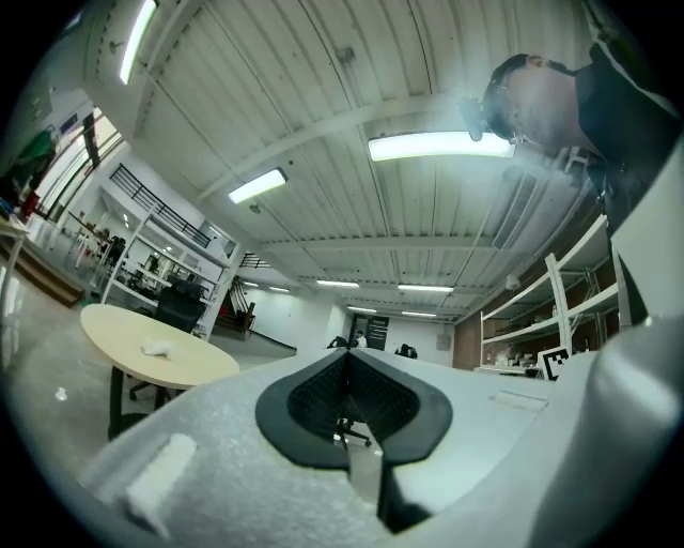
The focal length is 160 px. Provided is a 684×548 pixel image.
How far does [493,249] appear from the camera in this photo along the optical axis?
1.963 metres

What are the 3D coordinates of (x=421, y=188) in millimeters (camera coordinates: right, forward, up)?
(949, 1747, 994)

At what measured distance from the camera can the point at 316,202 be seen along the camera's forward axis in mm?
2395

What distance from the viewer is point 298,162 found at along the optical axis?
1783 mm

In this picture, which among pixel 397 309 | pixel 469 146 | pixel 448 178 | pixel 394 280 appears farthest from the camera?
pixel 397 309

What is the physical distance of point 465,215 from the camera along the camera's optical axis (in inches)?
73.59

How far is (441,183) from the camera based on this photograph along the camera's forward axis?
5.214 feet

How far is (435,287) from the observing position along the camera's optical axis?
3216 millimetres

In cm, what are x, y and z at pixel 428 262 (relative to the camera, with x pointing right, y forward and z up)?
(175.4, 315.0, 15.2)

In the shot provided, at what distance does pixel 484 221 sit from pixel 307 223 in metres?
2.802

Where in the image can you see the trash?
[158, 348]

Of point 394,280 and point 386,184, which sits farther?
point 394,280

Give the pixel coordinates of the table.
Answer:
(199, 364)

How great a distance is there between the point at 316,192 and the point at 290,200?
564 millimetres

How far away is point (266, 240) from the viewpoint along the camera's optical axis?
387.5 cm

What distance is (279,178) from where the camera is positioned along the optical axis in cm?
161.9

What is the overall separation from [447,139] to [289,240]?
3.439 metres

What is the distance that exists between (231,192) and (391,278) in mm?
3974

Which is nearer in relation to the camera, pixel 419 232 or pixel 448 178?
pixel 448 178
